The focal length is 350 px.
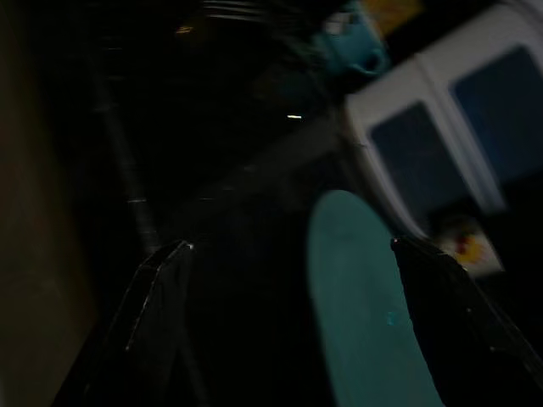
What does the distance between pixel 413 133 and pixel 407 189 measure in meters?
0.077

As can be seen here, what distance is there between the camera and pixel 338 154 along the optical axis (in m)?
0.377

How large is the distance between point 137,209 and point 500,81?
1.295ft

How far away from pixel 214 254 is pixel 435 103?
13.14 inches

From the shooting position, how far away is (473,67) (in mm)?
370

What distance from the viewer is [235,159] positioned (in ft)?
0.701

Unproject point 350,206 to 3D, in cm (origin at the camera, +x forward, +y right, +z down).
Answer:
(28.3, 6.1, 0.3)

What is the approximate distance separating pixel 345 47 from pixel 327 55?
2.8 cm

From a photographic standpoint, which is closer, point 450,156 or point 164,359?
point 164,359

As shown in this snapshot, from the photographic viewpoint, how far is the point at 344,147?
403mm

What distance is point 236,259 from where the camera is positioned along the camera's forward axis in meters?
0.175

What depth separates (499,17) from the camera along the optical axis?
0.373 m

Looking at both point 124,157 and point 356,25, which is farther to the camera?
point 356,25

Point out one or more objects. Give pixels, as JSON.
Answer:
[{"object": "blue plate", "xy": [365, 306]}]

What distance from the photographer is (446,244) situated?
510 mm

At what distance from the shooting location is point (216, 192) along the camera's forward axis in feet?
0.613

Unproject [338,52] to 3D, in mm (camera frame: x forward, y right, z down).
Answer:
(498, 90, -217)

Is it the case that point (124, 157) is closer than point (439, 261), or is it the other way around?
point (439, 261)
